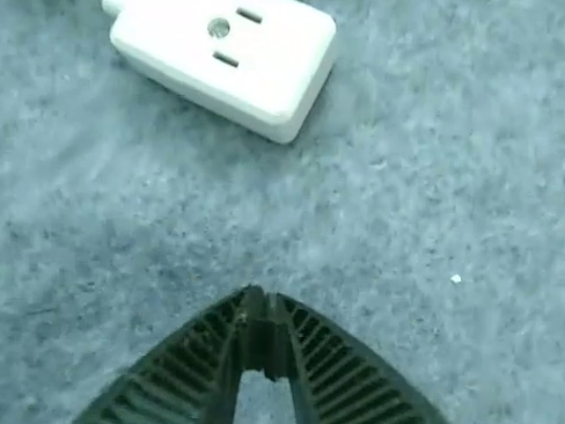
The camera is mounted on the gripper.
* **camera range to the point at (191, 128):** 6 in
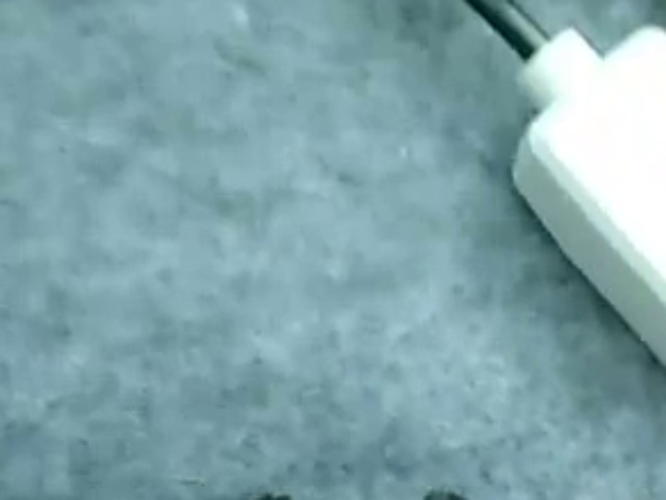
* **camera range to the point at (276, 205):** 6 in
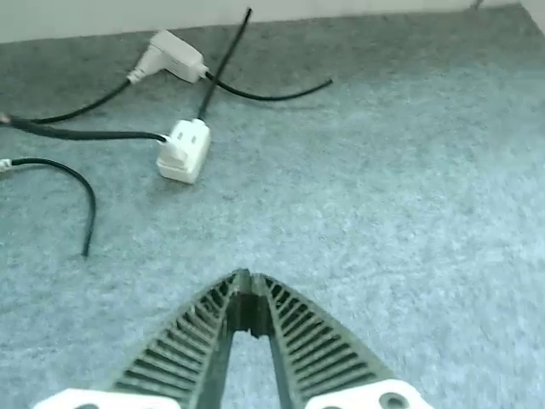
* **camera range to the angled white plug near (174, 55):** 14 in
